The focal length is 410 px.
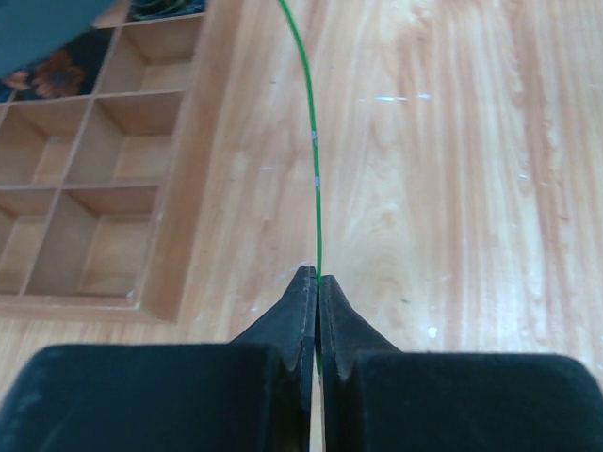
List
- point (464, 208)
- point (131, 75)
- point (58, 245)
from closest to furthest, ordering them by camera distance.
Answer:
1. point (464, 208)
2. point (58, 245)
3. point (131, 75)

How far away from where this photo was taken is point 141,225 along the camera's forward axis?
331mm

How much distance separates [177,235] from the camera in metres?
0.297

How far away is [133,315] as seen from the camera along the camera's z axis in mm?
267

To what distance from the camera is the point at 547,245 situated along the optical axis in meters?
0.257

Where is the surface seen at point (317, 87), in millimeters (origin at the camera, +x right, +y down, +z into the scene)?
(14, -122, 357)

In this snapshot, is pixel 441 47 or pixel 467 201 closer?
pixel 467 201

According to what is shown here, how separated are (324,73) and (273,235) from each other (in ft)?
0.520

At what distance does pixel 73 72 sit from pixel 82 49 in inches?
0.78

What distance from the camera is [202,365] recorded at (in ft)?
0.110

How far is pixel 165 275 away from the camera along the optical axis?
28.0cm

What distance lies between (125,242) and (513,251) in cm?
28.6

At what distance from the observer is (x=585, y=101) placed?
294mm

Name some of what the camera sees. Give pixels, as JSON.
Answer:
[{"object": "thin green cable", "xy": [316, 159]}]

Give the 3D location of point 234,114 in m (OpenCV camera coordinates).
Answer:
(-0.059, -0.099, 0.365)

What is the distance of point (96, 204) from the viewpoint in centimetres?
32.5

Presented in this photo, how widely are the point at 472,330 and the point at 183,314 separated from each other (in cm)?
19.7

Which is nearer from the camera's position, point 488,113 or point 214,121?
point 488,113
